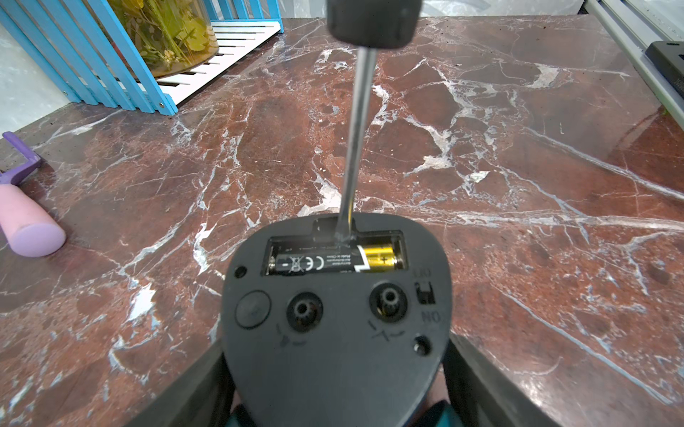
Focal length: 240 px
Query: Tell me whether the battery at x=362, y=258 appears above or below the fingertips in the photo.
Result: Above
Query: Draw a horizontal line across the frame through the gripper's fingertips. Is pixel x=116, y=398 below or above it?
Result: Below
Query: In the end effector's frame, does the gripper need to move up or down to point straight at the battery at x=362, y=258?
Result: Up
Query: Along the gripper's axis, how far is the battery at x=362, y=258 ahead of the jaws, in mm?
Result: Approximately 6 mm
